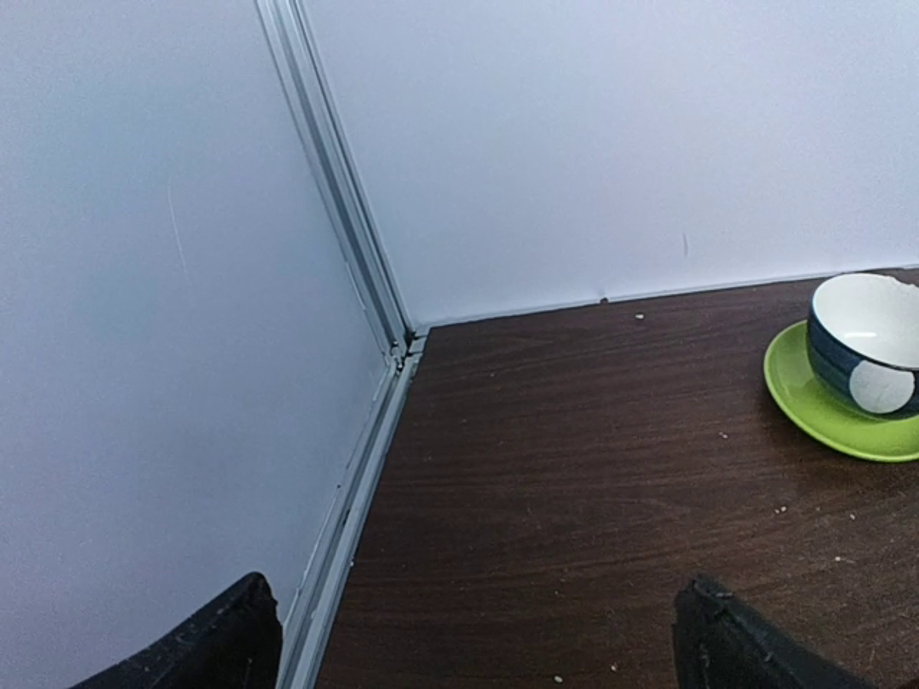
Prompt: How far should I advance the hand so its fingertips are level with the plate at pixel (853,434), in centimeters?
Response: Around 13.3 cm

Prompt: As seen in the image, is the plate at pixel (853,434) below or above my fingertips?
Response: Above

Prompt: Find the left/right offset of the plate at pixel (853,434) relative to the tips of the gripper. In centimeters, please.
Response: Right by 23.5 cm

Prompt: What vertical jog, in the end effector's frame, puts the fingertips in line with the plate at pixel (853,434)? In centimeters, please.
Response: Down by 5.2 cm

